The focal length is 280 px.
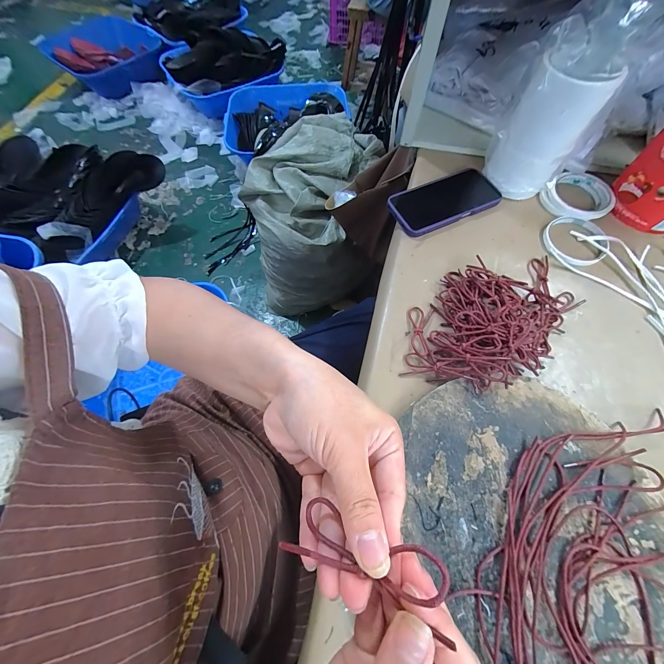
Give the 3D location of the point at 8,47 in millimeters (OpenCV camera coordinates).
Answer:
(-1311, -1152, 1151)

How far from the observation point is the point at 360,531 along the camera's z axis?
13.4 cm

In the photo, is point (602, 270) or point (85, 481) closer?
point (85, 481)

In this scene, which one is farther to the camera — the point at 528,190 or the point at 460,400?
the point at 528,190

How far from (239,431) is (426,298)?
12.19 inches

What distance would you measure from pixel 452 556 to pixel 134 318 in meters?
0.34

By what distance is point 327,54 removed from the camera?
5.359 ft

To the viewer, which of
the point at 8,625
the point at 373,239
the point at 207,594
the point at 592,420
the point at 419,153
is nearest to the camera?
the point at 8,625

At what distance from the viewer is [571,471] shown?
0.903 ft

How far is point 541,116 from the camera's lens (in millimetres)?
344

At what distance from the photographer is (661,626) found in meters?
0.23

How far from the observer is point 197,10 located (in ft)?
3.74

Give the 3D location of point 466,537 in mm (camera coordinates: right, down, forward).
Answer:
(123, 187, 259)

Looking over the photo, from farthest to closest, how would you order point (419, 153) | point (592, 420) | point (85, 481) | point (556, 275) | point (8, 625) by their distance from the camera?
point (419, 153), point (556, 275), point (592, 420), point (85, 481), point (8, 625)

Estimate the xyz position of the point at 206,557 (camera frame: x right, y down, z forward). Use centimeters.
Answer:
(-11.1, 19.9, 25.1)

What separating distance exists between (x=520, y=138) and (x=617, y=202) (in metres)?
0.17

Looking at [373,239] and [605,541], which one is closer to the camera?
[605,541]

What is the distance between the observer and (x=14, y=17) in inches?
46.70

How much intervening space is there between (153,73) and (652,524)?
6.143 feet

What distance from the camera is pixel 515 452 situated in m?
0.28

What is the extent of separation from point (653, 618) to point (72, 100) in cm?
204.3

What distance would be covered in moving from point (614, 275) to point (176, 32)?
66.40 inches

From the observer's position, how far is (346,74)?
1361 mm
